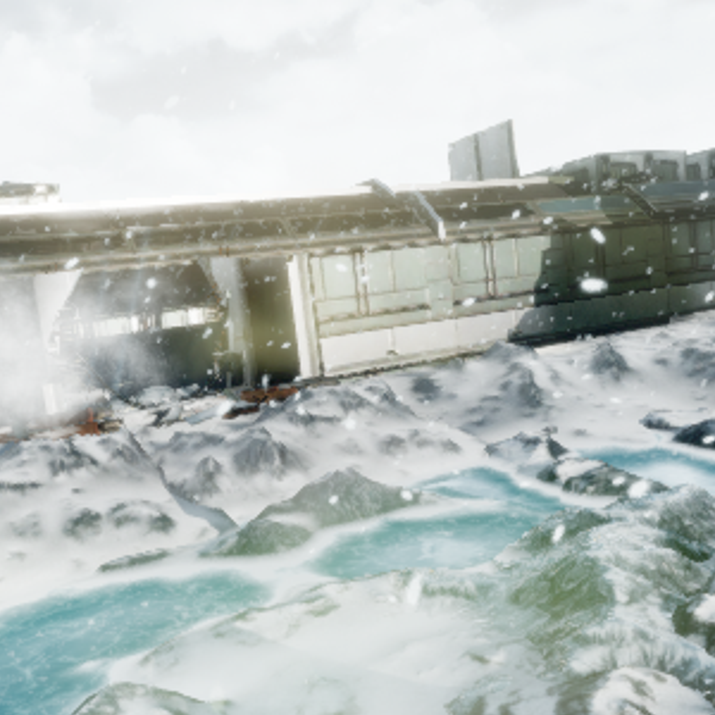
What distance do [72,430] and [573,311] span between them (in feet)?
42.7

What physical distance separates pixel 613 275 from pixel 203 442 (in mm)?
13461

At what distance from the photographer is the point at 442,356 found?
1817cm

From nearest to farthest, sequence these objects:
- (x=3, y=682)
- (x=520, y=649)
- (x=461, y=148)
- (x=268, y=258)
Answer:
(x=520, y=649), (x=3, y=682), (x=268, y=258), (x=461, y=148)

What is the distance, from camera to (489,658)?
17.7 ft

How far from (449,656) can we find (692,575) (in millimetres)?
2071

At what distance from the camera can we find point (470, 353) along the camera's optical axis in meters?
18.6

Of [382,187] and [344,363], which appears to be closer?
[344,363]

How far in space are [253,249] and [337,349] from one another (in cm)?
282

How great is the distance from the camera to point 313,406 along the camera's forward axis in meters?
13.0

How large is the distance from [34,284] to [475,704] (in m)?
11.4

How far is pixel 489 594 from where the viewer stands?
6527 millimetres

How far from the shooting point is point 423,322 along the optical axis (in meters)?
17.9

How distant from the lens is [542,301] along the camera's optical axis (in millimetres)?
19625

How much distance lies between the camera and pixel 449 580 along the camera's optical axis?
22.7 feet

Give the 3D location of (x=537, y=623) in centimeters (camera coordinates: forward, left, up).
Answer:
(584, -136, -205)

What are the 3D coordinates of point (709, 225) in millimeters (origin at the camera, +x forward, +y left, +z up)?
(22560, -9957, 3718)

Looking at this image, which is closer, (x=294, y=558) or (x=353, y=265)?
(x=294, y=558)

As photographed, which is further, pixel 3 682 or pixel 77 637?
pixel 77 637

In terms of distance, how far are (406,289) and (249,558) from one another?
10.3 m

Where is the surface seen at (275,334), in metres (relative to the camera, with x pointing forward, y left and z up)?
(16.26, 1.80, 0.46)

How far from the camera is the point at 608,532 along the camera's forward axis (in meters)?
6.87

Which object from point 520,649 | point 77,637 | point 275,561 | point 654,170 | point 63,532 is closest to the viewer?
point 520,649
